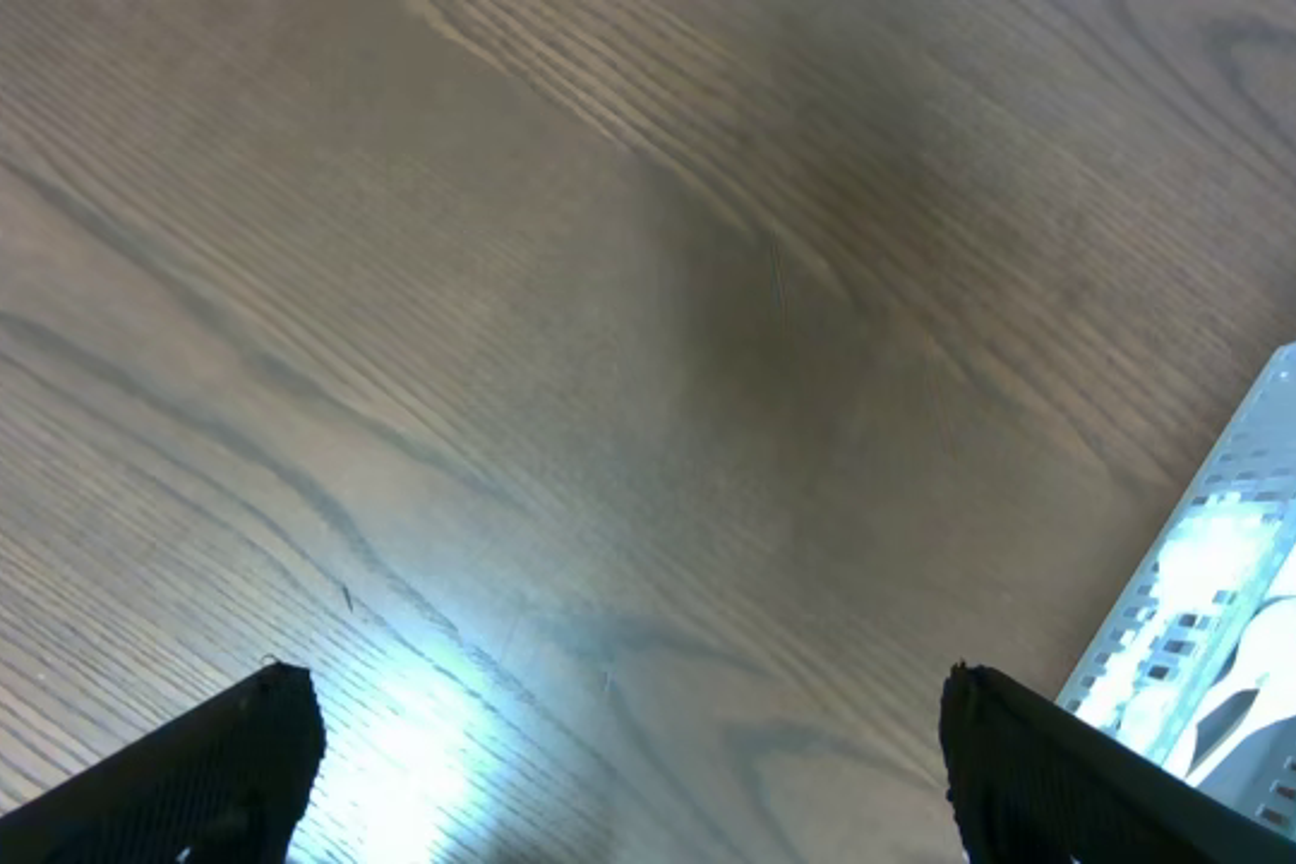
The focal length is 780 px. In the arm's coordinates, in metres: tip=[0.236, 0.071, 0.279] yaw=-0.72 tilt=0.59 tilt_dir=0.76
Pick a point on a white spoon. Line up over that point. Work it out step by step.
White spoon: pixel (1285, 694)
Where the gripper would land: (582, 575)
Offset right in the picture ≈ 0.342 m
Offset up in the picture ≈ -0.053 m
Picture right, in the arm's axes = (cos(yaw), sin(yaw)) = (cos(-0.72), sin(-0.72)) = (0.752, -0.659)
Picture up, in the arm's axes = (-sin(yaw), cos(yaw)) = (0.659, 0.752)
Move = offset right × picture right + offset up × picture up = 0.342 × (0.752, -0.659) + (-0.053) × (0.659, 0.752) = (0.222, -0.265) m
Target = tip + move = (0.236, 0.071) + (0.222, -0.265) = (0.458, -0.194) m
Length of the move = √(0.222² + (-0.265)²) = 0.346 m
Lined up before the move (within 0.02 m)? 0.346 ≥ 0.02, so no
